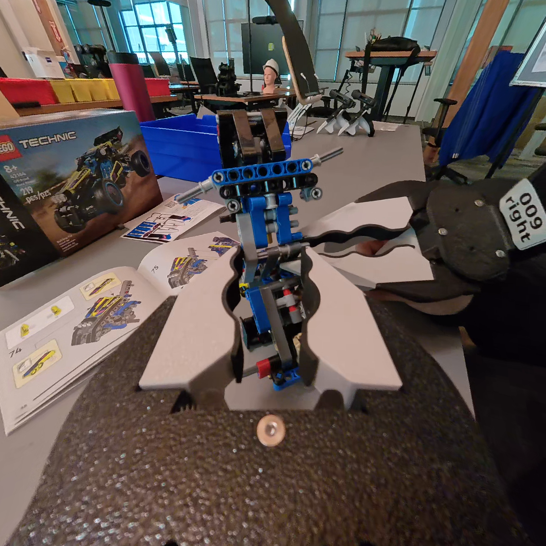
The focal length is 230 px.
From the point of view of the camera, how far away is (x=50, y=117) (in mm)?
268

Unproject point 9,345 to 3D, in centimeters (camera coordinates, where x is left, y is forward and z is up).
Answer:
(22.9, 20.0, -6.3)

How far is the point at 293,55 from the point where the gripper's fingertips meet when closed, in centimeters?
116.5

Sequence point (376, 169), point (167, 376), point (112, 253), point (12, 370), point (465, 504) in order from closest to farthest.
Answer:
1. point (465, 504)
2. point (167, 376)
3. point (12, 370)
4. point (112, 253)
5. point (376, 169)

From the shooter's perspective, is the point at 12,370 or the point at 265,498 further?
the point at 12,370

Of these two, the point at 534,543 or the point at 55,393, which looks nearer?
the point at 534,543

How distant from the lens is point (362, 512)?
0.039 metres

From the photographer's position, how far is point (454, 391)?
6.2 cm

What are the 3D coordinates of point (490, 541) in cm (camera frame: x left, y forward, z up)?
(-3.6, 3.7, -4.4)

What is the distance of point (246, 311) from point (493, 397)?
214 mm

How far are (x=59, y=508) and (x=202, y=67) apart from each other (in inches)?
174.36

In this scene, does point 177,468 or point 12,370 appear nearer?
point 177,468

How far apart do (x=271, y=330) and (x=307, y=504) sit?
0.372 ft

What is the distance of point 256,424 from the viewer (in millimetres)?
51

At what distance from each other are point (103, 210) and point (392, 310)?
0.400 meters

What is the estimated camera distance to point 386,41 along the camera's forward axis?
2.001m

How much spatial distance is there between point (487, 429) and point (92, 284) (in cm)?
36.3

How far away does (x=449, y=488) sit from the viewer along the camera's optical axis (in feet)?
0.139

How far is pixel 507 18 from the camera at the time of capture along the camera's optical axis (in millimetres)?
4181

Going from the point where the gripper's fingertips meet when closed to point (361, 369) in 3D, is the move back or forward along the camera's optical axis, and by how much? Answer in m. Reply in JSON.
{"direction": "back", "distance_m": 0.086}

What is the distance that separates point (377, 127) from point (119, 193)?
1.425m

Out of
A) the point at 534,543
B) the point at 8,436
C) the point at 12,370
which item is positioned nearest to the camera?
the point at 534,543

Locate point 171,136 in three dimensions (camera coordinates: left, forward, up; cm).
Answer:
(20.3, 45.7, 27.3)

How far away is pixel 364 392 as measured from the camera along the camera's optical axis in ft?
0.203

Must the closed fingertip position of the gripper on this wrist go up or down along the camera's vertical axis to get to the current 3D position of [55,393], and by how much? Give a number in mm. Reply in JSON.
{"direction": "down", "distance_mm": 103}

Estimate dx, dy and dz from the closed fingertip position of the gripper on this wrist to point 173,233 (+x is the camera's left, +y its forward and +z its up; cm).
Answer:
(14.8, 18.9, 4.5)

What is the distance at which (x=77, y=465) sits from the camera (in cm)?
4.8
